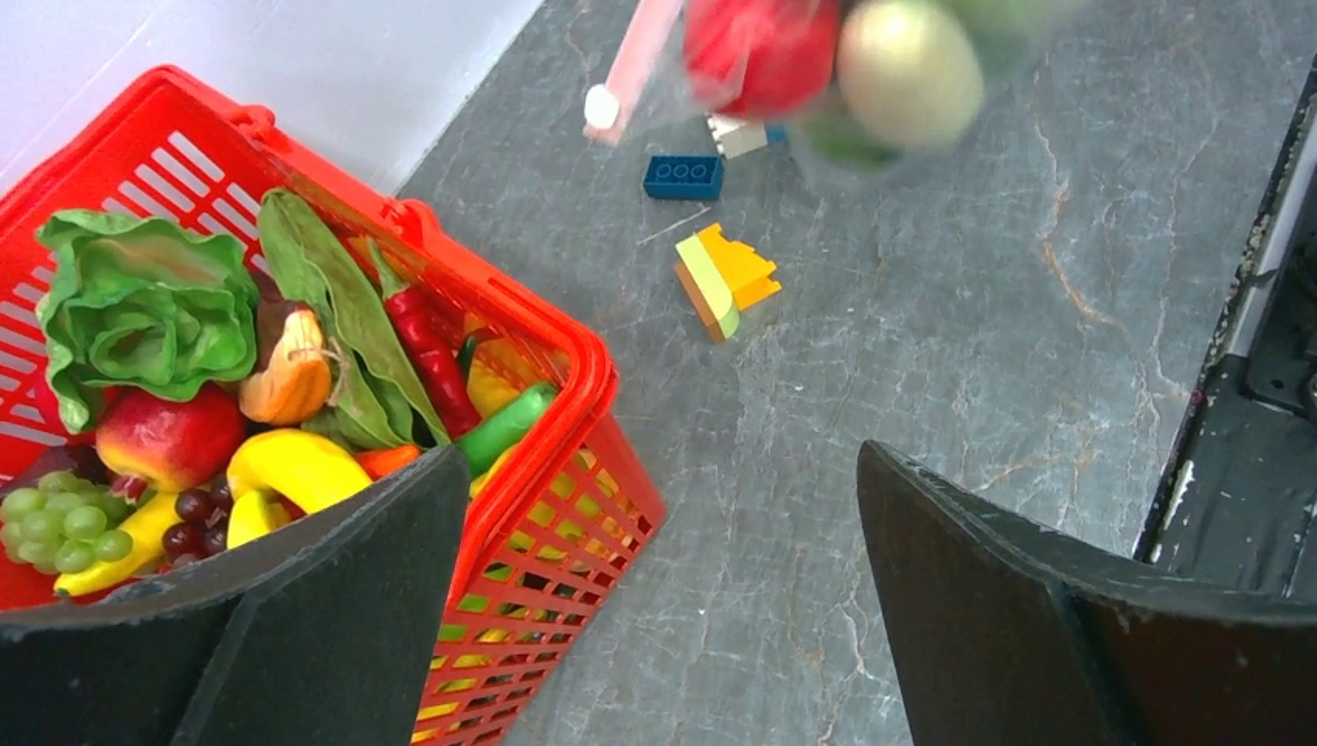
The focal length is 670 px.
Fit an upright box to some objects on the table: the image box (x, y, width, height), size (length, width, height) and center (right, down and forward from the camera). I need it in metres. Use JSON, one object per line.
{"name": "orange toy block", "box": [696, 222, 85, 89], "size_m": [0.065, 0.037, 0.031], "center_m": [0.063, -0.084, 0.525]}
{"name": "blue toy brick", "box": [643, 155, 81, 45], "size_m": [0.067, 0.035, 0.022], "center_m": [0.024, -0.167, 0.583]}

